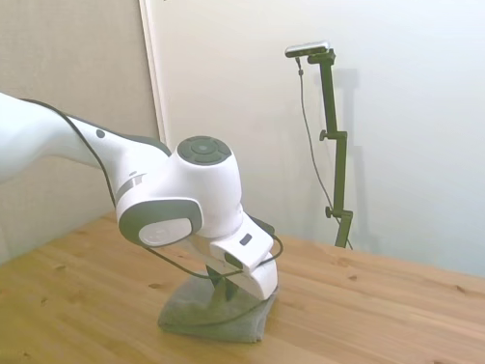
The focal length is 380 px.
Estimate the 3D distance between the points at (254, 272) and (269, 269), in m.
0.028
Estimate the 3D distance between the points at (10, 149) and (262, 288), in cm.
38.9
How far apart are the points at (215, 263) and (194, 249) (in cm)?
4.7
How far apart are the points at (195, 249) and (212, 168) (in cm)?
22.6
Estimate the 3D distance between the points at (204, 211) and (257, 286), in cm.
14.9
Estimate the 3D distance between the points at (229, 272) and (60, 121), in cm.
34.7
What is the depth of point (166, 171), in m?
0.486
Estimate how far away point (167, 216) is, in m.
0.475
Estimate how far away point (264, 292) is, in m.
0.558
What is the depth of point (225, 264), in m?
0.600
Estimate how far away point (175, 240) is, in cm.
50.3
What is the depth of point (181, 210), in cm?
47.9
